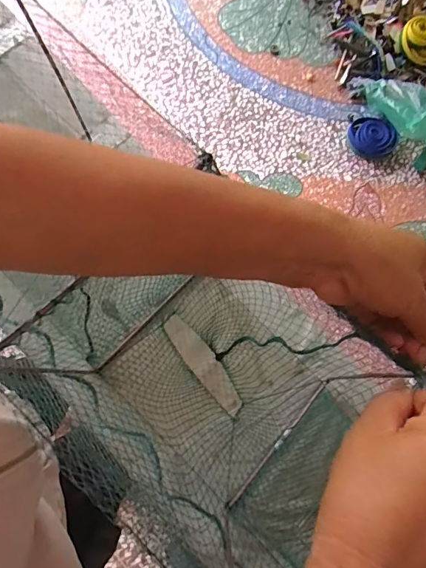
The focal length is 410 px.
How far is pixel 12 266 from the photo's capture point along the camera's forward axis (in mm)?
207

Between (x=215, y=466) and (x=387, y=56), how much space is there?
4.758 ft

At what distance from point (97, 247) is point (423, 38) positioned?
5.168 ft

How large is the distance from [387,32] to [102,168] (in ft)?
5.282

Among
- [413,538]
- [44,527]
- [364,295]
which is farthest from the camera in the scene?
[44,527]

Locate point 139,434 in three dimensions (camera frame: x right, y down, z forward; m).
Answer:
(-0.089, 0.184, 0.503)

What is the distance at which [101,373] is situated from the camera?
50.4 centimetres

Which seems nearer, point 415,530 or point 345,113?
point 415,530

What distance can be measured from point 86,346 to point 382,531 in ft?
1.305

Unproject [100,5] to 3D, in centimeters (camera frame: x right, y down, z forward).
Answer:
(-38.9, -95.8, 144.0)

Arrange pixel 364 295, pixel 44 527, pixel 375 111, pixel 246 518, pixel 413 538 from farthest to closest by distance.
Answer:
pixel 375 111 > pixel 246 518 > pixel 44 527 > pixel 364 295 > pixel 413 538

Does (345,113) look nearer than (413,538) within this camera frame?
No

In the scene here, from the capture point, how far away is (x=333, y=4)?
58.45 inches

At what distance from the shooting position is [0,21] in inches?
24.46

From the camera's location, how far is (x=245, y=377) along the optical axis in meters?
0.517

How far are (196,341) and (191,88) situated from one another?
1.129 meters

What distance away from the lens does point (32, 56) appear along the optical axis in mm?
627

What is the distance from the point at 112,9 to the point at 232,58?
44.7 centimetres

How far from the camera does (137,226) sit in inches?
7.97

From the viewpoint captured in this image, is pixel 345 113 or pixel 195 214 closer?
pixel 195 214

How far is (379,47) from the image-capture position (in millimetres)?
1407

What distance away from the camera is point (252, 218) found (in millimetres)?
216

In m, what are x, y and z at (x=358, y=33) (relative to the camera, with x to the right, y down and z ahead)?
(0.505, -0.868, 1.438)
